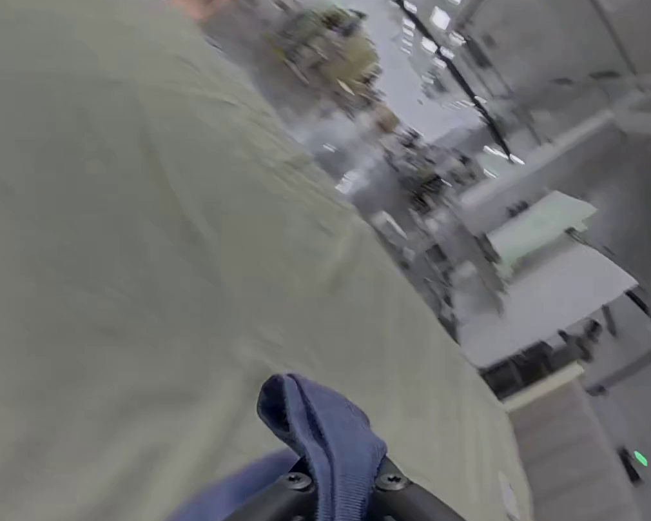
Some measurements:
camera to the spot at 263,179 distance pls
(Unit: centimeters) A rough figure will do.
71
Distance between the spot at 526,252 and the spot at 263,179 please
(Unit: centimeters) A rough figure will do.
387
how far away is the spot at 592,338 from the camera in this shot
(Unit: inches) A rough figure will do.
155
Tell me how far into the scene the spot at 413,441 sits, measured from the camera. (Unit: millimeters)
569
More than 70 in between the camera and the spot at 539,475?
No
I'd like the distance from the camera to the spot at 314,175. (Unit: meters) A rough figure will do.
1.05
